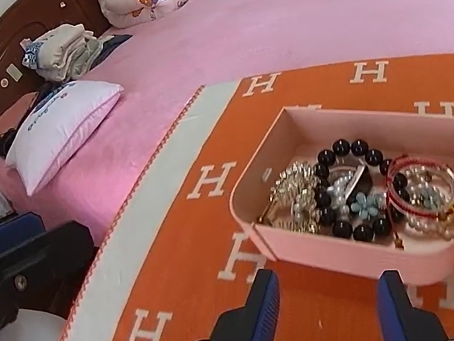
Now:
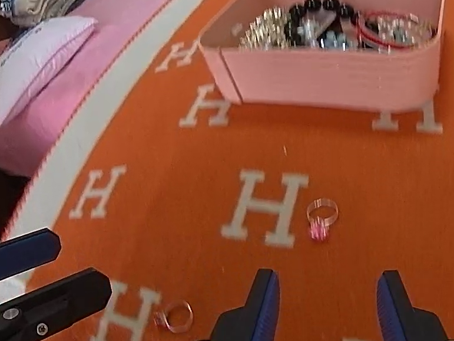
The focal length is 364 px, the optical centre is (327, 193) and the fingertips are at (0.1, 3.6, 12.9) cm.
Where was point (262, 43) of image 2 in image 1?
[293, 197]
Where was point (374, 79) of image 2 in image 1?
[403, 260]
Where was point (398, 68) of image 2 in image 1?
[426, 260]
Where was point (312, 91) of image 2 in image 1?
[344, 265]
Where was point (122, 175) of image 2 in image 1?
[168, 322]
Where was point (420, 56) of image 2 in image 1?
[448, 247]
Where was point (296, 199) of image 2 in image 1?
out of view
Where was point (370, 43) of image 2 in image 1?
[399, 210]
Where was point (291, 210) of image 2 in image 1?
out of view
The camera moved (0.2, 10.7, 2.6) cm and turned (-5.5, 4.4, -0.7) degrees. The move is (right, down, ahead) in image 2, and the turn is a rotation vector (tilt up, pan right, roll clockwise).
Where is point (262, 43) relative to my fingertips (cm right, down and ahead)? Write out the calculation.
Same point in image 1: (293, 197)
Lens distortion: too large to triangulate
Depth by eye ≈ 30.6 cm
Right of the camera ≈ -5.9 cm
Down from the camera ≈ -13.5 cm
From the fingertips = (right, down, depth) - fingertips = (-5.9, -13.5, 30.6) - (0.1, 3.6, 12.9) = (-6.0, -17.1, 17.7) cm
Would the fingertips close on that exact spot? no
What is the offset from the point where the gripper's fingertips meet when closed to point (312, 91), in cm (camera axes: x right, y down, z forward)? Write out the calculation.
Same point in image 1: (344, 265)
Lens distortion: small
Corrected for the turn = (344, 265) rotated by (5.5, -4.4, 0.7) degrees = (315, 229)
Disparity in y = 229 - 91 = 138 px
Pixels from centre = 229 - 193 = 36 px
Depth = (focal length * move down - pixels from centre * move ahead) / disparity = (364 * 10.7 - 36 * 2.6) / 138 = (3894.8 - 93.6) / 138 = 3801.2 / 138 = 27.5 cm
Right of the camera ≈ -1.2 cm
Down from the camera ≈ -8.0 cm
From the fingertips = (right, down, depth) - fingertips = (-1.2, -8.0, 27.5) - (0.1, 3.6, 12.9) = (-1.3, -11.6, 14.6) cm
Would the fingertips close on that exact spot? no
